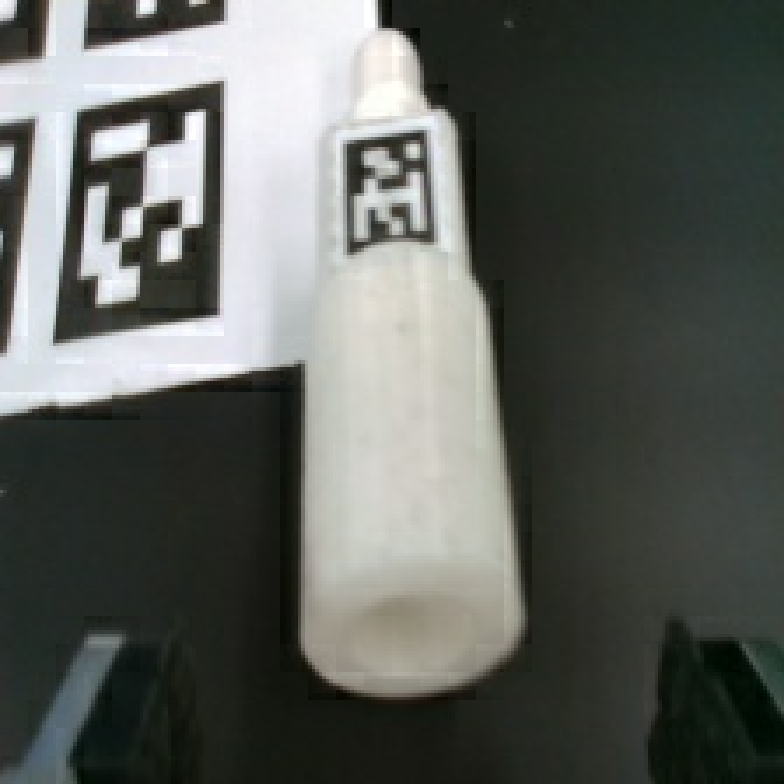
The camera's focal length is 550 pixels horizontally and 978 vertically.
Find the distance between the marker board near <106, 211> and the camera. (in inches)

6.6 in

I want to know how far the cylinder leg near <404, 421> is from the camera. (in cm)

9.9 cm

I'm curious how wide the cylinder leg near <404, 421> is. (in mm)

39 mm

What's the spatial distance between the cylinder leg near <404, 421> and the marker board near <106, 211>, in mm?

117 mm

